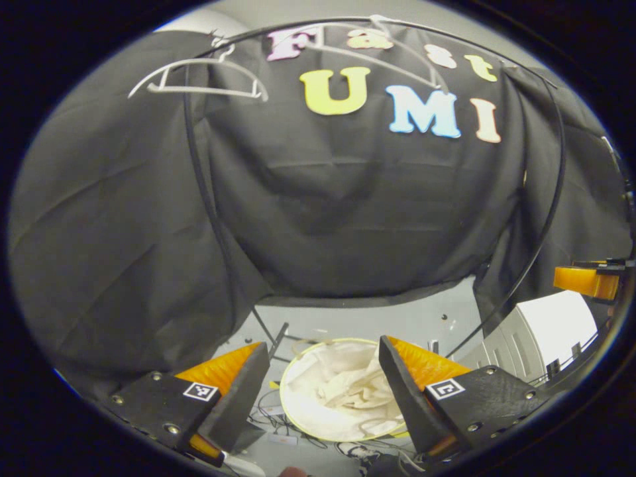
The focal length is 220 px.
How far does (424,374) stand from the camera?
3.13 inches

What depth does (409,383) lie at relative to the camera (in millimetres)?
75

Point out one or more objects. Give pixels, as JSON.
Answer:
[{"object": "round laundry hamper", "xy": [295, 414]}, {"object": "white box", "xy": [544, 338]}]

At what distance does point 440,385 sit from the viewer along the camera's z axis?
0.201ft

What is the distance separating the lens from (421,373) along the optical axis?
0.265 ft
